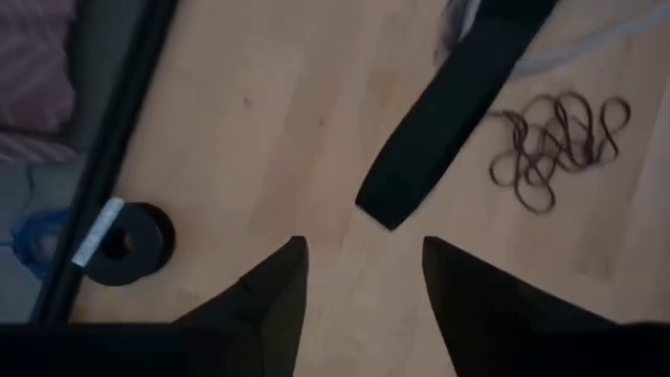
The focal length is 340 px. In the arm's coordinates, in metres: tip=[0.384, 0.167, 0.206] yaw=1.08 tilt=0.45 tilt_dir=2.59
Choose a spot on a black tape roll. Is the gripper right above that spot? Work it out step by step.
Black tape roll: at (133, 252)
Going straight down, the gripper lands at: (343, 235)
Offset right in the image ~ -0.170 m
Offset up in the image ~ -0.013 m
Image right, in the arm's axes = (cos(yaw), sin(yaw)) = (cos(1.08), sin(1.08)) = (0.471, 0.882)
Image up, in the arm's axes = (-sin(yaw), cos(yaw)) = (-0.882, 0.471)
Move = offset right * image right + offset up * image up = -0.170 * (0.471, 0.882) + (-0.013) * (-0.882, 0.471) = (-0.069, -0.156) m
Goal = tip + move = (0.384, 0.167) + (-0.069, -0.156) = (0.315, 0.011) m
Length of the move = sqrt((-0.069)**2 + (-0.156)**2) = 0.171 m
Lined up (within 0.02 m)? 0.171 >= 0.02, so no
